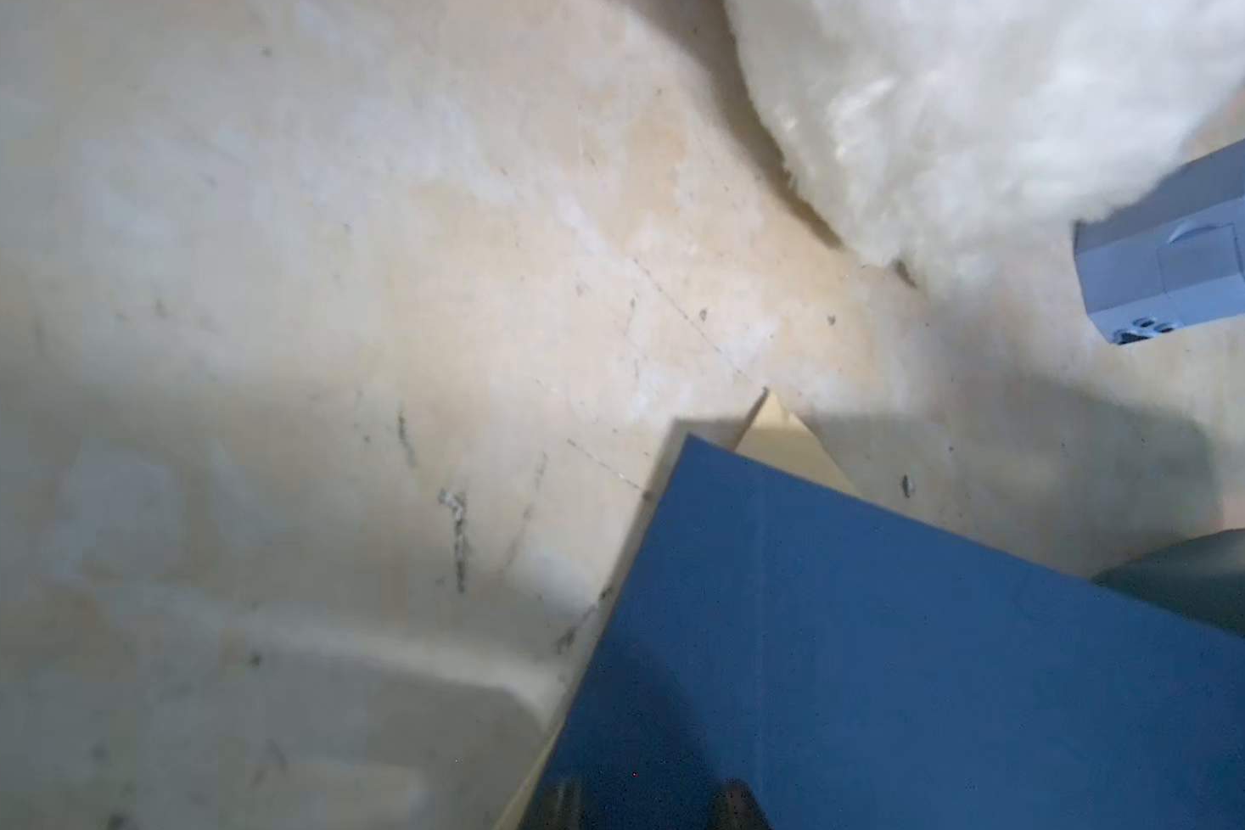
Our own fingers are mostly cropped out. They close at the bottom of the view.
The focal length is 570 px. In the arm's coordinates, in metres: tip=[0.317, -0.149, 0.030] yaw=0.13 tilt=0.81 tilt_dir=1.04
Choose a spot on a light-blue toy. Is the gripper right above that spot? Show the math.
Light-blue toy: at (1191, 236)
Where the gripper would land: (653, 808)
Gap right in the image ≈ 0.224 m
Gap up in the image ≈ 0.154 m
Image right, in the arm's axes = (cos(yaw), sin(yaw)) = (cos(0.13), sin(0.13)) = (0.992, 0.130)
Image up, in the arm's axes = (-sin(yaw), cos(yaw)) = (-0.130, 0.992)
Move = gap right × image right + gap up × image up = 0.224 × (0.992, 0.130) + 0.154 × (-0.130, 0.992) = (0.202, 0.182) m
New position = tip + move = (0.317, -0.149) + (0.202, 0.182) = (0.519, 0.033) m
Distance to move = √(0.202² + 0.182²) = 0.272 m
Lined up (within 0.02 m)? 0.272 ≥ 0.02, so no
